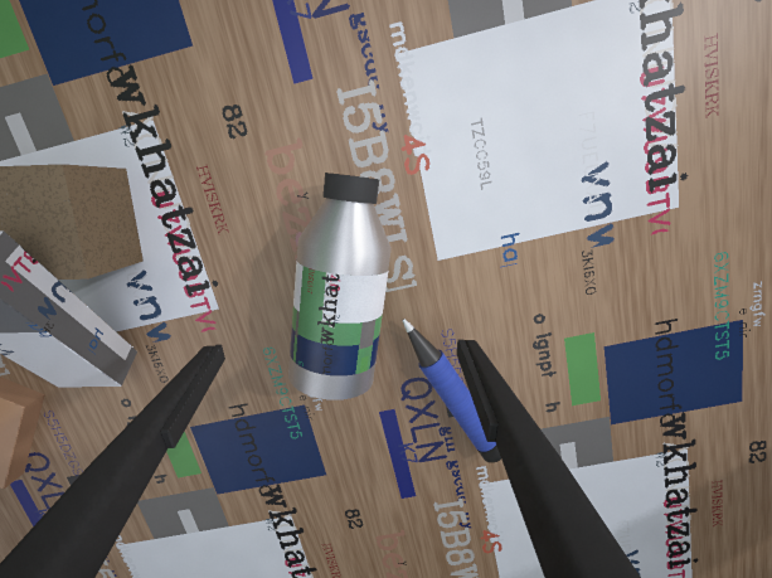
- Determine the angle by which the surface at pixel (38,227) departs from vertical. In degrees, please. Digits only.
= 90
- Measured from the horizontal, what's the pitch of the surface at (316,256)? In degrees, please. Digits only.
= 28
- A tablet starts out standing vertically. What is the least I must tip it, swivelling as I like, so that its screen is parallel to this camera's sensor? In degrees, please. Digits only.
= 74
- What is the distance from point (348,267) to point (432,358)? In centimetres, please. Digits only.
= 9.2
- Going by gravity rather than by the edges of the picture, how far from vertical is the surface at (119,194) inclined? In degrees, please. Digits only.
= 0
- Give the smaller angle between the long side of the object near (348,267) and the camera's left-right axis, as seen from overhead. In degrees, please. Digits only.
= 82
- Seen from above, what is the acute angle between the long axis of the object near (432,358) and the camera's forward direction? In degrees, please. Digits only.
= 31
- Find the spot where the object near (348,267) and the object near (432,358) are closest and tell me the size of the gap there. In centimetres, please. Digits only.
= 1.8
